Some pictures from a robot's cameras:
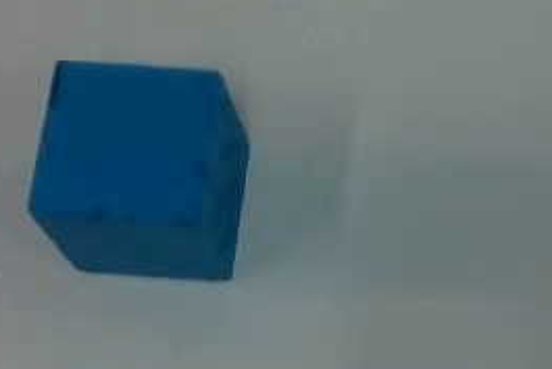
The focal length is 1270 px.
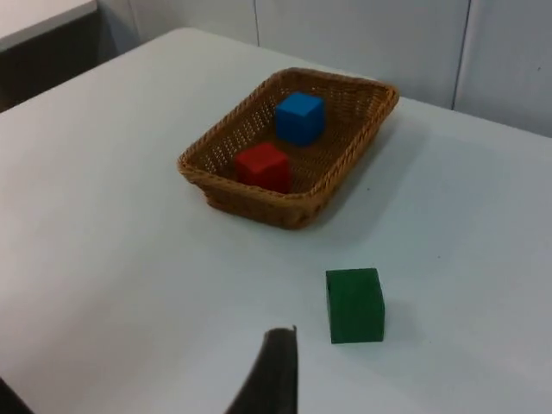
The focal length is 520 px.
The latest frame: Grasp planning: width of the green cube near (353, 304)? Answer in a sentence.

The true width of the green cube near (353, 304) is 50 mm.

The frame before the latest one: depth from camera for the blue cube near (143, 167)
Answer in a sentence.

The camera is separated from the blue cube near (143, 167) by 370 mm.

